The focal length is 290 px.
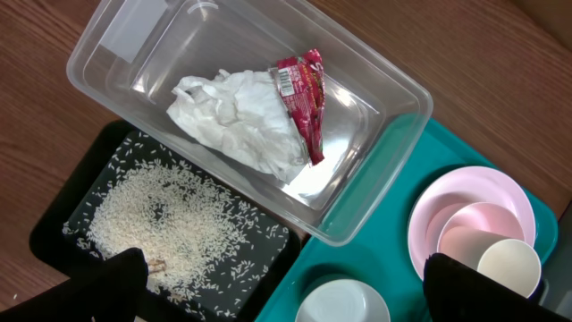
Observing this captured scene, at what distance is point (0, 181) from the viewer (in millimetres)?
354

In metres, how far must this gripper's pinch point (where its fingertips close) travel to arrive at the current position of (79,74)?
0.277

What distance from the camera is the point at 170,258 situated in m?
0.374

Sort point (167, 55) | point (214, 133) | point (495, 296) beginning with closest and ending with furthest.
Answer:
1. point (495, 296)
2. point (214, 133)
3. point (167, 55)

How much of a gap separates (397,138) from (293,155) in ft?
0.405

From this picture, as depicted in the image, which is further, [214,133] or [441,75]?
[441,75]

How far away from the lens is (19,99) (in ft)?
1.155

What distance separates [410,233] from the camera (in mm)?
391

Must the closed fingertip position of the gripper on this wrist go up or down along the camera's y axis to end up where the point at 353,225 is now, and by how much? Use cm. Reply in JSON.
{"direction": "down", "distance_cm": 3.1}

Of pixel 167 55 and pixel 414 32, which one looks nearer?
pixel 167 55

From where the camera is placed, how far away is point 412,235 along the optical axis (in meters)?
0.393

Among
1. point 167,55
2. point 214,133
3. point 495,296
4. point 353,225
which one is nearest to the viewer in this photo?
point 495,296

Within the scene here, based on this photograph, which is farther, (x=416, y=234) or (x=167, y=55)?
(x=416, y=234)

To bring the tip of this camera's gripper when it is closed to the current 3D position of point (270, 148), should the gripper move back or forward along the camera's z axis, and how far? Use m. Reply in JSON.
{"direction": "forward", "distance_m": 0.252}

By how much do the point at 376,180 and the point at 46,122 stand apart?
40.4cm

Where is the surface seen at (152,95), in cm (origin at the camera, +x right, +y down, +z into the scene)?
(-17.0, -8.4, 36.3)

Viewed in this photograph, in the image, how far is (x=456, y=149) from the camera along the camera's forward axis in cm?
40.1

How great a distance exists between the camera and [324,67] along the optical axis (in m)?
0.379

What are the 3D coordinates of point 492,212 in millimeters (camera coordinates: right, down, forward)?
(271, 66, 381)

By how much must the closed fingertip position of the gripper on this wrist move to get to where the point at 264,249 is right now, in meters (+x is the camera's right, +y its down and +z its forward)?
(-0.030, 0.082, 0.291)

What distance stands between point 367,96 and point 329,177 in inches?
4.68

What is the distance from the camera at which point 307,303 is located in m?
0.390

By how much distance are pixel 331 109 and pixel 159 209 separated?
257 mm

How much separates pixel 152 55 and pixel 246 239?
261 mm

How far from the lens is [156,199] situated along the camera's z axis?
0.369 m

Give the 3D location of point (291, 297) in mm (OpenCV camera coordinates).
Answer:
(6, 184, 394)

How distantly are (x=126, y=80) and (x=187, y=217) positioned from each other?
0.184 metres
